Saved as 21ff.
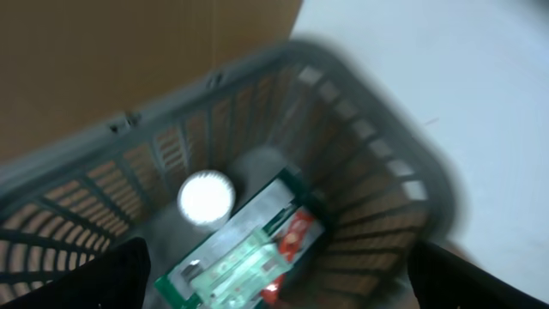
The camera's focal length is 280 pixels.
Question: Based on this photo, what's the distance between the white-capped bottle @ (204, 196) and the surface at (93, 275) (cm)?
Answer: Around 34.2cm

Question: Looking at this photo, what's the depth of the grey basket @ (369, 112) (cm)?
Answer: Around 37.4cm

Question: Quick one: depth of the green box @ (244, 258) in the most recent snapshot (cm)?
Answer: Around 44.8cm

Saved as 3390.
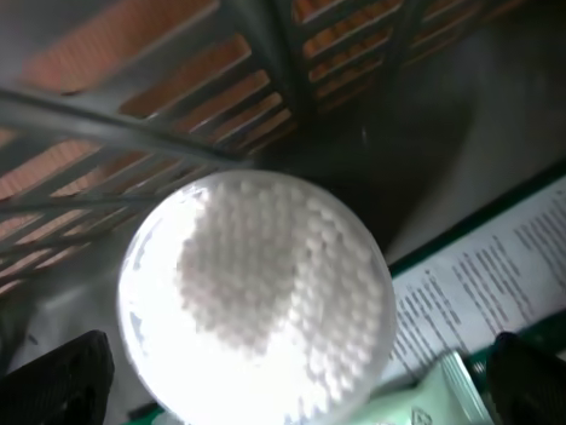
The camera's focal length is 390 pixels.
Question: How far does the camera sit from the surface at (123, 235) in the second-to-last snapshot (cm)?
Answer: Around 44.0cm

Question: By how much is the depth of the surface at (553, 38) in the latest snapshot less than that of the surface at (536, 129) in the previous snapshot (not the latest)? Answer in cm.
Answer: 23.6cm

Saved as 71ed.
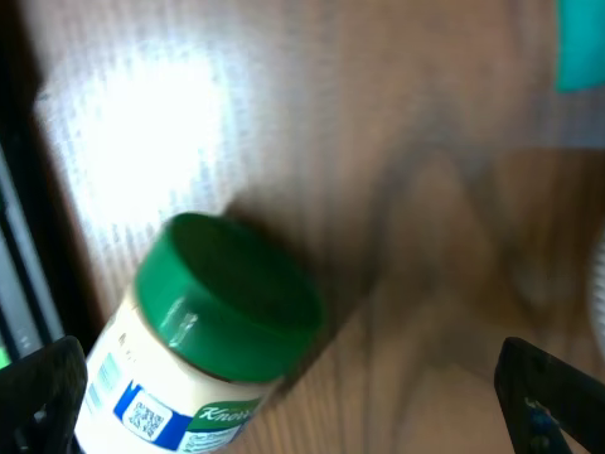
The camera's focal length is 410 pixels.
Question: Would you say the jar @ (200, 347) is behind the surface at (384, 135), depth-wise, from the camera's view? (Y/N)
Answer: N

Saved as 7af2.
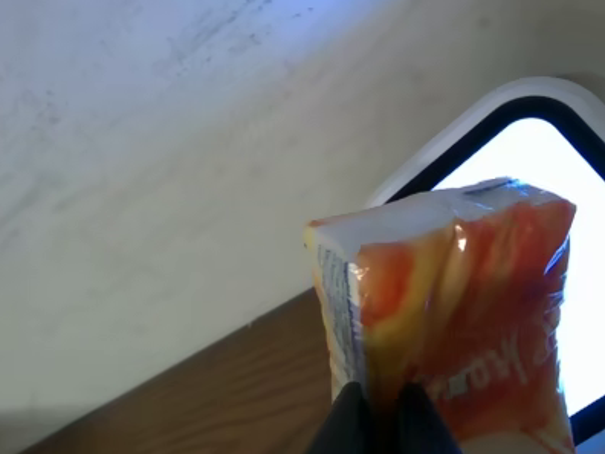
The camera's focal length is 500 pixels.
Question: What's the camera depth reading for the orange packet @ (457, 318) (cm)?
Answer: Around 8.4cm

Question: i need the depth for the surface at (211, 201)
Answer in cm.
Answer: Around 22.2cm

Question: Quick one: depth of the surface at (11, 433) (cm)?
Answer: Around 42.4cm

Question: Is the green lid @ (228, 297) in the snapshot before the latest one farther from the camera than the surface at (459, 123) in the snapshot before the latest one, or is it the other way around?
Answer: The surface at (459, 123) in the snapshot before the latest one

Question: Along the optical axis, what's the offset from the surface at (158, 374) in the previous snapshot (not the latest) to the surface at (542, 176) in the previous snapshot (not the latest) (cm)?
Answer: Around 4.4cm

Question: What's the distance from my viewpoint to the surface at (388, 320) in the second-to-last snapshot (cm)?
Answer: Around 18.4cm

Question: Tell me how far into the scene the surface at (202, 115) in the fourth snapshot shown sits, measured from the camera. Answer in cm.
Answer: Around 18.4cm

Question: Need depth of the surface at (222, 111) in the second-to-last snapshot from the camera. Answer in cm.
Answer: Around 16.6cm

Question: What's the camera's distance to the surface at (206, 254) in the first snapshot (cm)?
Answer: Around 45.3cm

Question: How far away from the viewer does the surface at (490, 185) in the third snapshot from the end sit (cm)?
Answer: Around 16.6cm

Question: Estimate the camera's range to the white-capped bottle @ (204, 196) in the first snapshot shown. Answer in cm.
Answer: Around 40.7cm

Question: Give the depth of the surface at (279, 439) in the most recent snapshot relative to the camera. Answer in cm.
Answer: Around 26.7cm

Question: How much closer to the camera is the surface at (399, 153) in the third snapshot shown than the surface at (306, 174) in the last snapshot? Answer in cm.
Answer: 5.1cm

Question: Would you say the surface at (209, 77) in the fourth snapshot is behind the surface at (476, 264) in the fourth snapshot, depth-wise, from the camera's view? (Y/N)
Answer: Y

